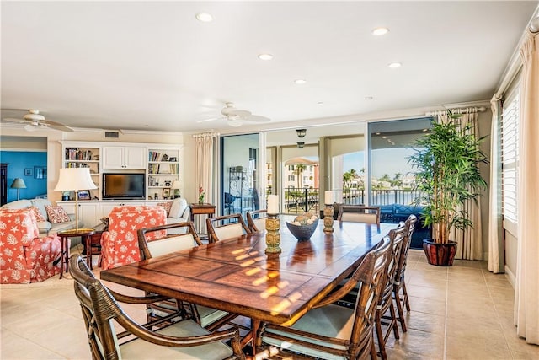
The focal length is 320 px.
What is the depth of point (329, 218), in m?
3.129
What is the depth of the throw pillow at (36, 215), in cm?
587.9
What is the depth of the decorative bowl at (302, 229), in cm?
264.1
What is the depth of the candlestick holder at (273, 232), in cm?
221.7
